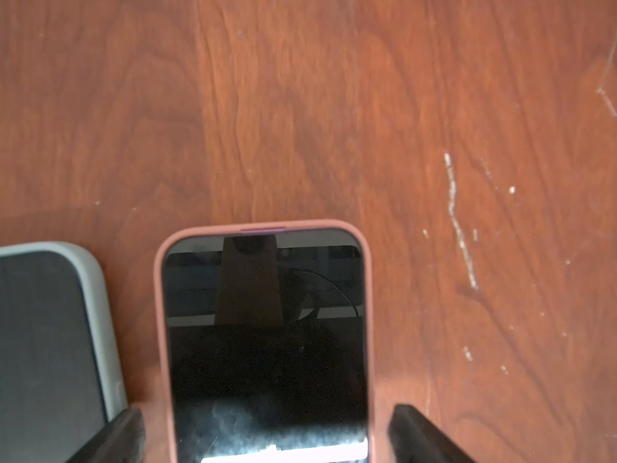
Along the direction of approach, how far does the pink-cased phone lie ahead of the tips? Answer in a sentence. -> Counting only the direction the gripper points, the pink-cased phone is ahead of the jaw tips by 0.035m.
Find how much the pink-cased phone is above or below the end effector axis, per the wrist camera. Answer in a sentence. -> In the tool frame, the up-or-down offset from the tool line to the pink-cased phone is 0.049m up.
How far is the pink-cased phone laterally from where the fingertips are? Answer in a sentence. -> The left-right offset of the pink-cased phone with respect to the end effector is 0.004m left.
